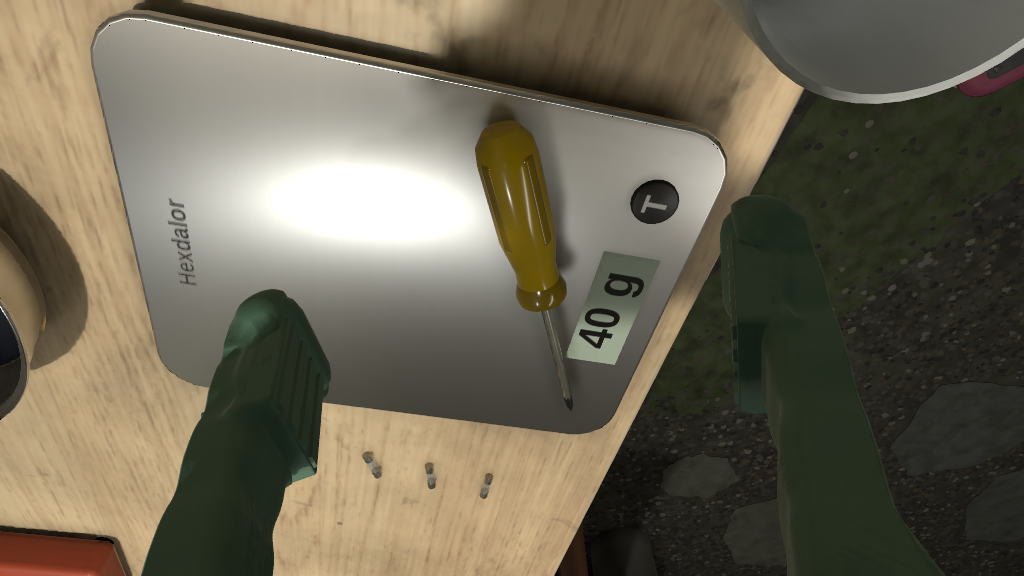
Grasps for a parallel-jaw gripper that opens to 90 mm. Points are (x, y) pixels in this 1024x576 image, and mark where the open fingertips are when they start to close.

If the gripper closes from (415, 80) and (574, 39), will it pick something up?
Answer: No

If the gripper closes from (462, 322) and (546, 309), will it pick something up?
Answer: No

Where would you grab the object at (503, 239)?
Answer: [[466, 223], [582, 200]]

